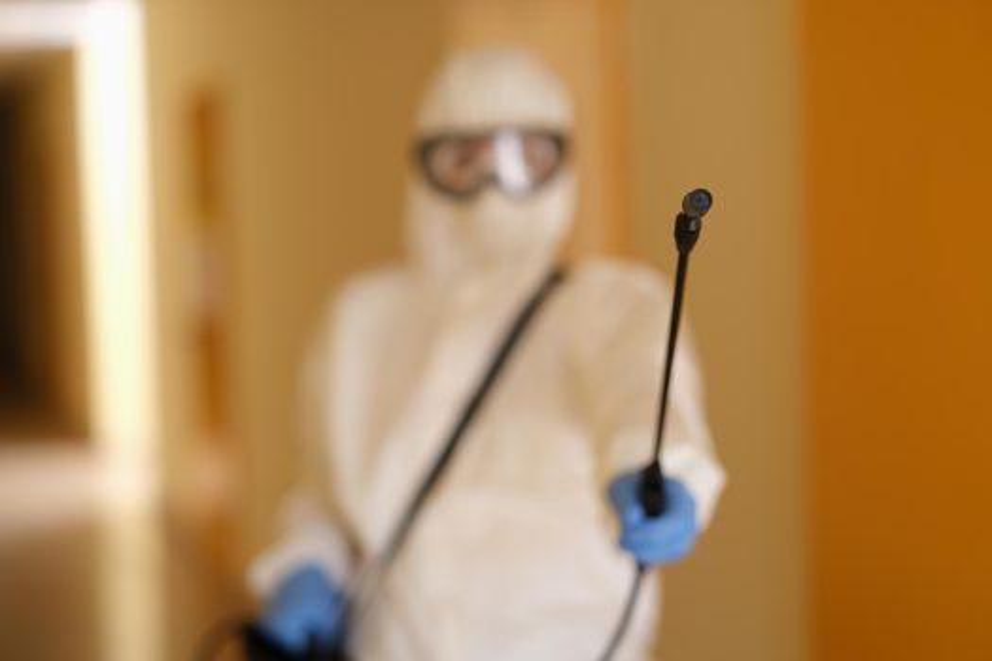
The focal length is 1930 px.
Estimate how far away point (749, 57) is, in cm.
161.7
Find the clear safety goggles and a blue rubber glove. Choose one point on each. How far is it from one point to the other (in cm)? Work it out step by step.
Clear safety goggles: pixel (492, 161), depth ≈ 231.7 cm
Blue rubber glove: pixel (654, 529), depth ≈ 178.2 cm
Difference in the image plane ≈ 41.5 cm
Depth difference = 231.7 − 178.2 = 53.5 cm
Straight-line distance = √(difference in the image plane² + depth difference²) = √(41.5² + 53.5²) = 67.7 cm
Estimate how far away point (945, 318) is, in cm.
150.7
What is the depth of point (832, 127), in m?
1.565
